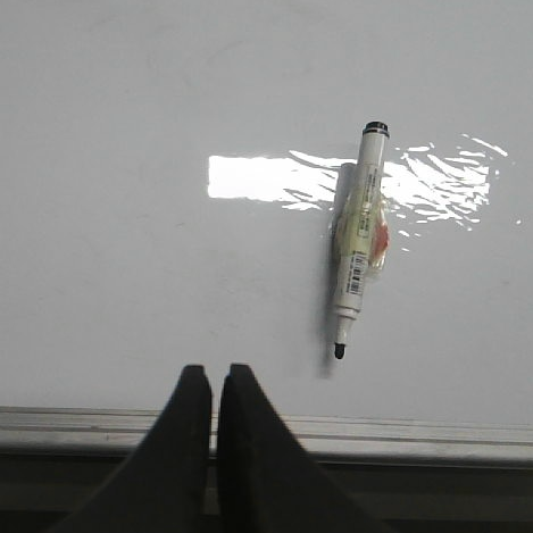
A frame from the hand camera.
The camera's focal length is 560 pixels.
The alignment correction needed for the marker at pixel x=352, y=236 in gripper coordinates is 81 millimetres right and 37 millimetres down.
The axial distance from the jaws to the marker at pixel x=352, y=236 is 208 millimetres.
